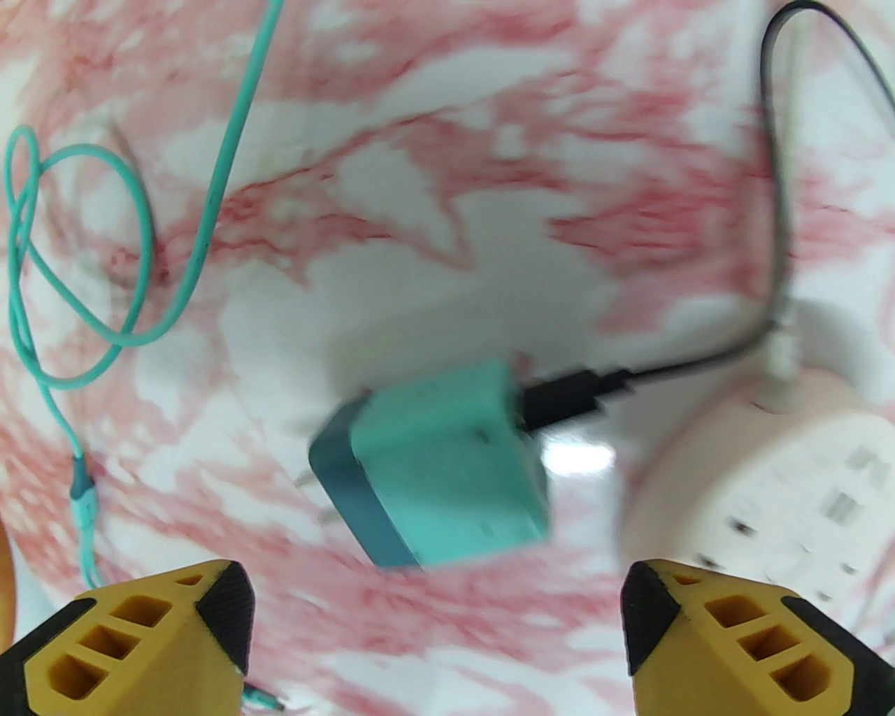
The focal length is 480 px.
- What's the approach distance from the fingertips to the teal plug near (432, 468), in cm?
- 1.1 cm
- How far is the round pinkish socket near (789, 476) from me, looking through this camera, in cm?
- 8.2 cm
- Shift the hand to face the round pinkish socket near (789, 476): how much over and up or down, in cm?
- 8.7 cm right, then 2.1 cm up
- what in-plane offset gets the end effector aligned with the teal plug near (432, 468) in the wrist cam view
Report lengths in cm.
- 0.5 cm right, then 2.2 cm up
